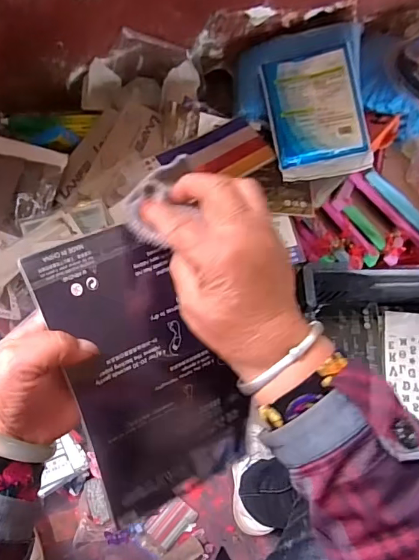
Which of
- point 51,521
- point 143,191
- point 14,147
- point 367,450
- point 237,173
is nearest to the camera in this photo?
point 367,450

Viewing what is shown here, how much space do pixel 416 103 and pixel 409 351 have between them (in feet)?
1.43

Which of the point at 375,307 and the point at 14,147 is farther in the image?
the point at 375,307

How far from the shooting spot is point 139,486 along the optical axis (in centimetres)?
35.9

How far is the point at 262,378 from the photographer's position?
285 mm

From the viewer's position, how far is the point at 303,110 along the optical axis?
85.7 cm

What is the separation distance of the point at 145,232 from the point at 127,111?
1.870ft

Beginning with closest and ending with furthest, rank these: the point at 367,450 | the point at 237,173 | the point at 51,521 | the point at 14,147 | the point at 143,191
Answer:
the point at 367,450
the point at 143,191
the point at 51,521
the point at 14,147
the point at 237,173

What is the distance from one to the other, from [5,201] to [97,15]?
314mm

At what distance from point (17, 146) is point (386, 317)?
720 mm

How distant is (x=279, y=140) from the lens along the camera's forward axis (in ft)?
2.77

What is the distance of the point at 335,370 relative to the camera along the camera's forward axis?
284mm

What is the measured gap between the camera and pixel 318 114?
33.82 inches

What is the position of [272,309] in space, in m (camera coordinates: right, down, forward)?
(0.037, 0.022, 0.285)

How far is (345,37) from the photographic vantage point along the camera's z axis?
922 millimetres

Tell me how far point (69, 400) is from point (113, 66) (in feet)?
2.40

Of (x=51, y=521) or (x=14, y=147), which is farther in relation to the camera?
(x=14, y=147)

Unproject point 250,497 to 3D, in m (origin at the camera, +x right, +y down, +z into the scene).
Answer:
(0.065, 0.345, 0.655)

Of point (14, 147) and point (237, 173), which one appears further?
point (237, 173)

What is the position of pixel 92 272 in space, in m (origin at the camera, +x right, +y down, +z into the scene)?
(-0.082, -0.003, 0.299)

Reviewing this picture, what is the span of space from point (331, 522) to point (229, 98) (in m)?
0.85

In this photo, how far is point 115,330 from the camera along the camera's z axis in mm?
387

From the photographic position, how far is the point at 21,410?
10.06 inches
